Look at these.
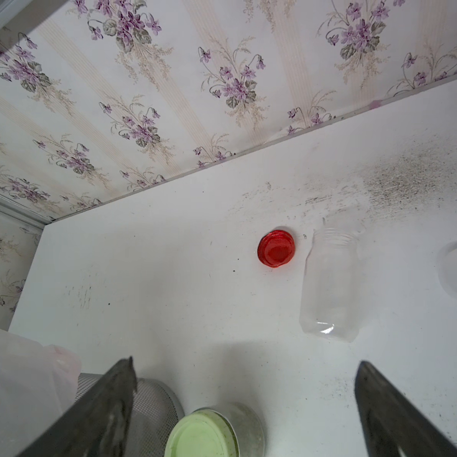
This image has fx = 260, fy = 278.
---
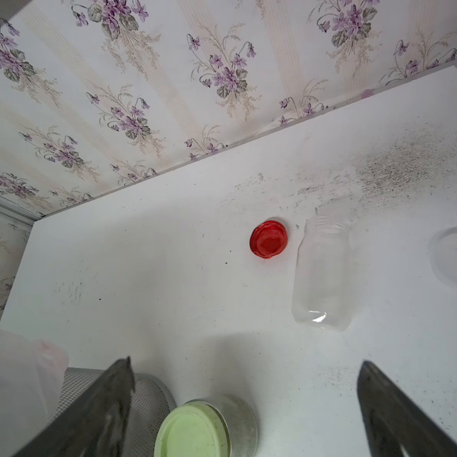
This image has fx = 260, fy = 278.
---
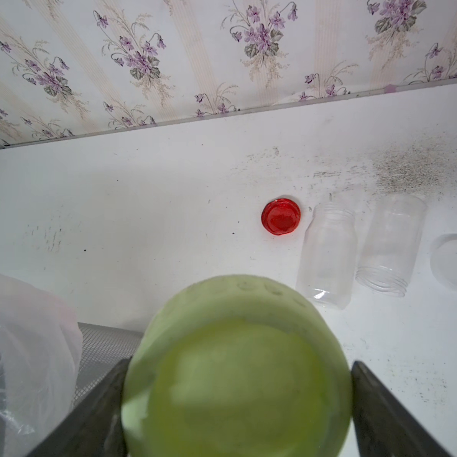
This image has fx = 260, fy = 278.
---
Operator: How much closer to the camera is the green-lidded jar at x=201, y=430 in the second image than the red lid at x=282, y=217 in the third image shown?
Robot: 16.7 cm.
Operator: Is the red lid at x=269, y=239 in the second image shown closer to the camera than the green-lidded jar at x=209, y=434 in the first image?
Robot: No.
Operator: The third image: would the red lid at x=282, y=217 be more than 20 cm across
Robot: No.
